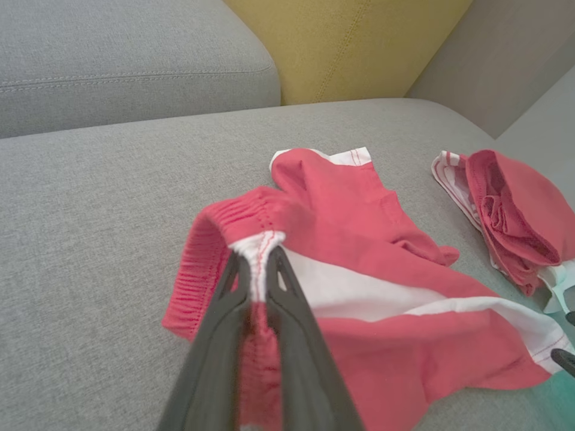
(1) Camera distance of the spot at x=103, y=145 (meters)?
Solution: ~0.235 m
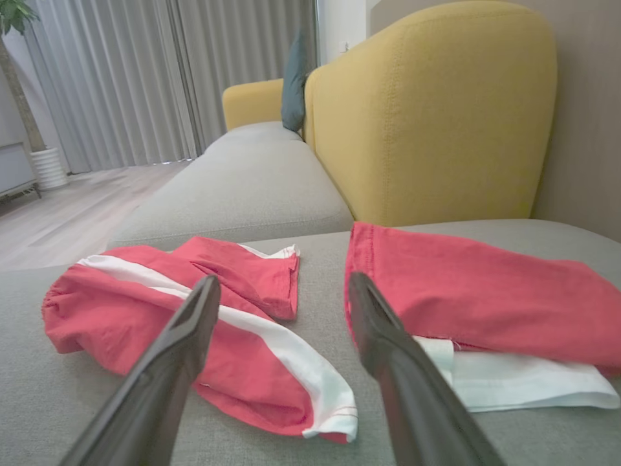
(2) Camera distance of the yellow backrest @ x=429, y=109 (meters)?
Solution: ~0.545 m
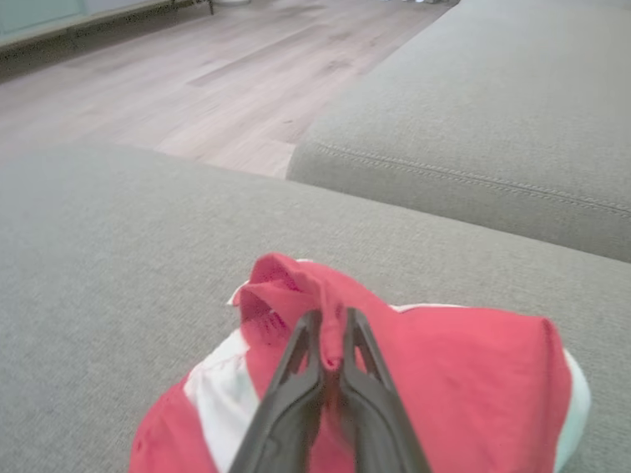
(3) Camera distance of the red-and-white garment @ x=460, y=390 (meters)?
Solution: ~0.116 m
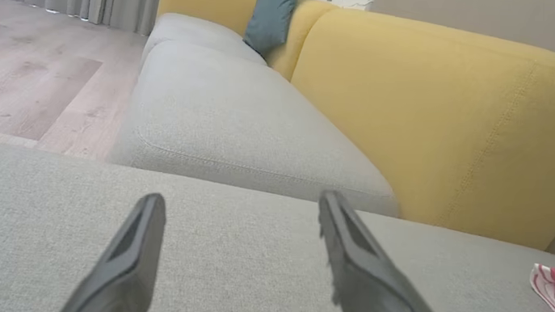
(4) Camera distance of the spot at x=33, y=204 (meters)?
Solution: ~0.341 m
